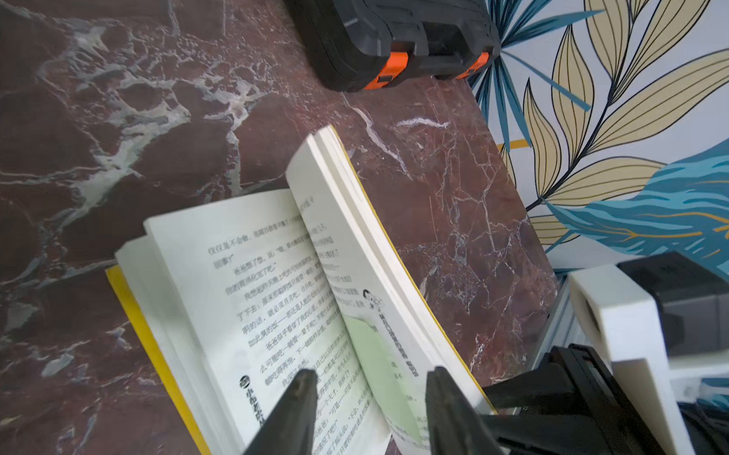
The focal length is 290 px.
How far is the spot at x=412, y=420 located from the spot at x=361, y=50 in centimetres? Return JSON. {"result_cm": 28.7}
does the spot at x=361, y=50 sit closer to the lens than the spot at x=412, y=420 does
Return JSON. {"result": false}
Give me the direct distance from the spot at x=152, y=378 to the spot at x=304, y=125. (in centimetres) Return JSON. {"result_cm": 23.1}
What's the range from the camera to the spot at x=457, y=210 in centimetres? Return JSON. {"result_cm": 42.3}
I'm checking: the spot at x=304, y=125 further than 20 centimeters from the camera? Return JSON. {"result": true}
